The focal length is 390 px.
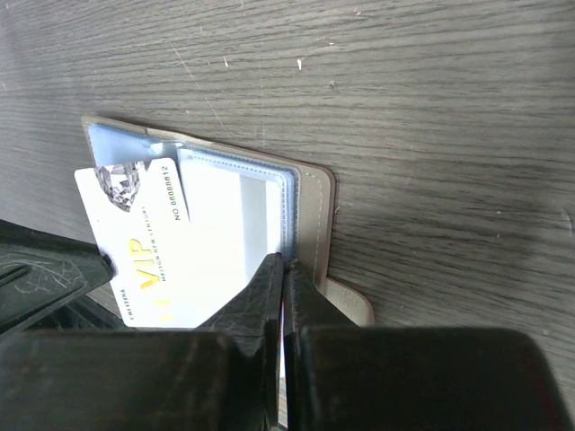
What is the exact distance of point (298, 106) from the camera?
131 millimetres

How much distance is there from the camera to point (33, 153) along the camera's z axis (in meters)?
0.300

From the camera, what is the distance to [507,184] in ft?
0.320

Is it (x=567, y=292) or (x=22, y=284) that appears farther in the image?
(x=22, y=284)

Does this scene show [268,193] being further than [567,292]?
Yes

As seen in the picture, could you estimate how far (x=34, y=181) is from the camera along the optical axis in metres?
0.320

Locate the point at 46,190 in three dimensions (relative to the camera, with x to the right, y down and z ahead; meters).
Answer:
(-0.192, -0.020, 0.309)

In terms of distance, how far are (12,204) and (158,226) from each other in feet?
0.953

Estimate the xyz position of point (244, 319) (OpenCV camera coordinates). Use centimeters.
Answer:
(-0.9, 2.3, 8.6)

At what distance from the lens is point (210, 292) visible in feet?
0.595

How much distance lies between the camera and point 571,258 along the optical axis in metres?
0.093

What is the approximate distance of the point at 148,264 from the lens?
18.8 centimetres

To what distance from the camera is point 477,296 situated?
11.1cm

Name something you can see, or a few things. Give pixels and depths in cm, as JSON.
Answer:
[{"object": "worktop", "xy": [472, 135], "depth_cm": 9.9}, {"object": "white VIP card", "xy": [139, 247], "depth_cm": 18.6}]

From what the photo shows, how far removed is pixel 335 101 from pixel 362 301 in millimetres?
69

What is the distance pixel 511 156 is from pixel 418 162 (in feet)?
0.078

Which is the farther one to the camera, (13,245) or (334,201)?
(13,245)

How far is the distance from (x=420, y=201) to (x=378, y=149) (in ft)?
0.065
